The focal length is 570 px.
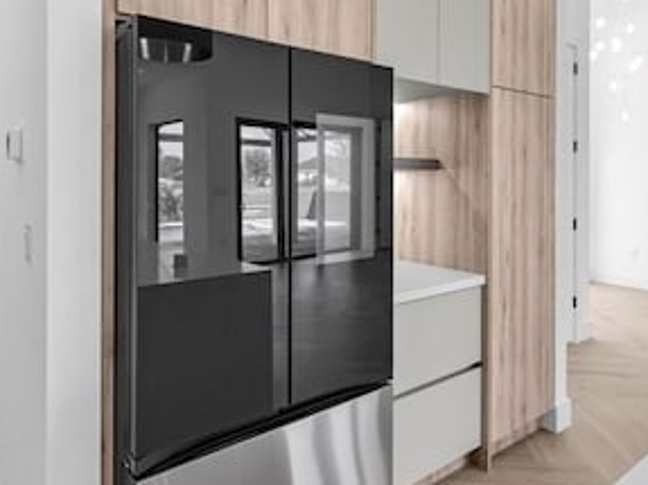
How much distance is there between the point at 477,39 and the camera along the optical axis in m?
2.36

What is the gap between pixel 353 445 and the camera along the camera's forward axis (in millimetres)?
1847

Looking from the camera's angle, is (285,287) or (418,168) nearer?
(285,287)

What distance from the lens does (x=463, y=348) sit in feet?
8.06

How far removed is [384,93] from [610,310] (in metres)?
4.67

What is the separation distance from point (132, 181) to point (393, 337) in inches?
44.9

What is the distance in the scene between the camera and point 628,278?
648 centimetres

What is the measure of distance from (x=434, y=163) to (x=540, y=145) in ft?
2.03

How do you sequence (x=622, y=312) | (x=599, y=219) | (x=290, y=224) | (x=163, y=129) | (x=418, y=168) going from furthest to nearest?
(x=599, y=219), (x=622, y=312), (x=418, y=168), (x=290, y=224), (x=163, y=129)

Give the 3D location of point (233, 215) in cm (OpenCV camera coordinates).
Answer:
(-22, -8, 142)

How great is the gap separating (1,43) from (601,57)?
6.31m

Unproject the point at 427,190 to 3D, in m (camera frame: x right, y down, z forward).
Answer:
(0.50, -0.26, 2.72)

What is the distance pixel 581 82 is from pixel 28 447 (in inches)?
176

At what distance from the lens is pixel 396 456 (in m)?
2.23

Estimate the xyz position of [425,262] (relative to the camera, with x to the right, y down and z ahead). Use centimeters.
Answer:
(49, 8, 275)

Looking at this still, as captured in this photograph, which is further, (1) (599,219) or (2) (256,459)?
(1) (599,219)

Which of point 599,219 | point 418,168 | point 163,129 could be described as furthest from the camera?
point 599,219

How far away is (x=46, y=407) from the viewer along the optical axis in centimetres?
138

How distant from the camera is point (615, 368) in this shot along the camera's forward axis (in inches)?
158

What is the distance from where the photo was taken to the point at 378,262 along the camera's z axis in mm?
1841

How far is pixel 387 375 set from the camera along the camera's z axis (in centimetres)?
195

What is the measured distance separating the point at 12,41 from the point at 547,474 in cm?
274

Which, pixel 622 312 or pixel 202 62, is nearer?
pixel 202 62
